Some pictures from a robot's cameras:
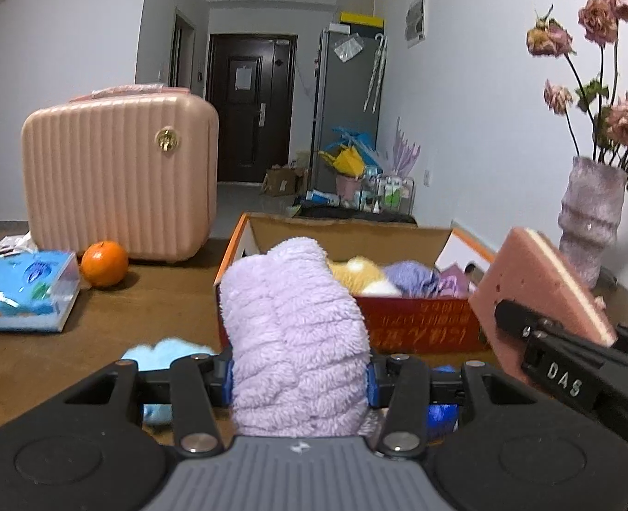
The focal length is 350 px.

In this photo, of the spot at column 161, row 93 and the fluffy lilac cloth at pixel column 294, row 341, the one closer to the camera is the fluffy lilac cloth at pixel column 294, row 341.
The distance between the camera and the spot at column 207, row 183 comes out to 462 mm.
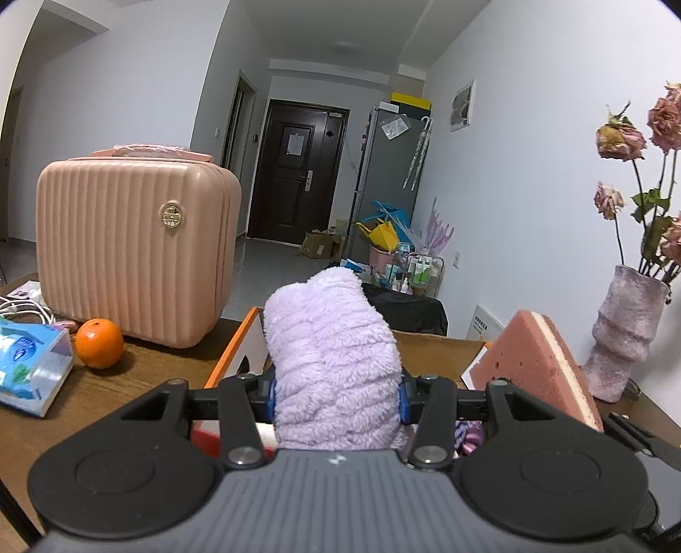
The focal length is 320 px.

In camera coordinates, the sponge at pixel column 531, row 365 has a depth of 160 mm.
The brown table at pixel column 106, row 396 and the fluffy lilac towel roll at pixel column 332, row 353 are 299 mm apart.
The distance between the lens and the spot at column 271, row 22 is 2488 mm.
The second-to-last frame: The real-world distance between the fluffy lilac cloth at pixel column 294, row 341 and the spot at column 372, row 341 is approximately 220 mm.
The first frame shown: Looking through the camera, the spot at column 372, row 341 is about 313 mm away.
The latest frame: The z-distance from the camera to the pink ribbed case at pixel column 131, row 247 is 313 mm.
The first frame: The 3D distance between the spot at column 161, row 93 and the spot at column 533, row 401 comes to 499 mm.
